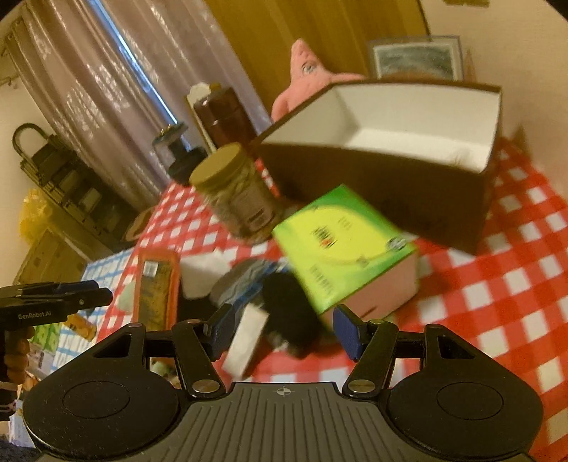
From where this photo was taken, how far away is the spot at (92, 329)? 0.888 m.
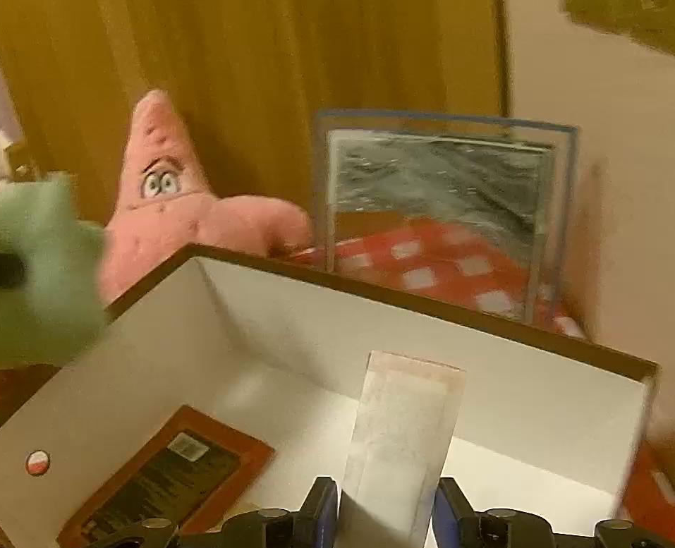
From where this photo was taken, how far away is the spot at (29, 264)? 0.254 m.
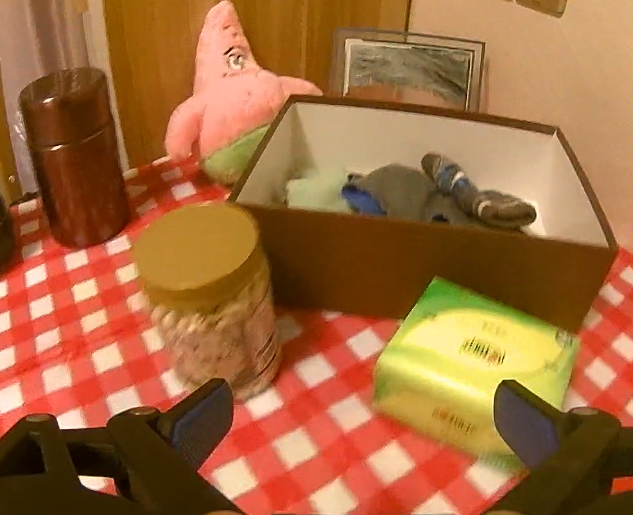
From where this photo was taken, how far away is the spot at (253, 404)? 0.388 m.
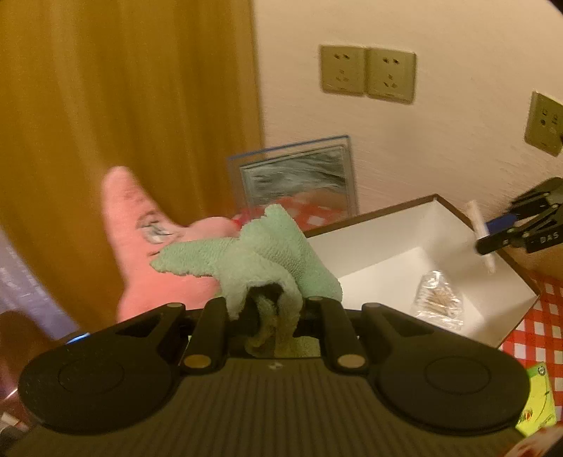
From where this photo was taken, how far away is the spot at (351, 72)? 0.383 m.
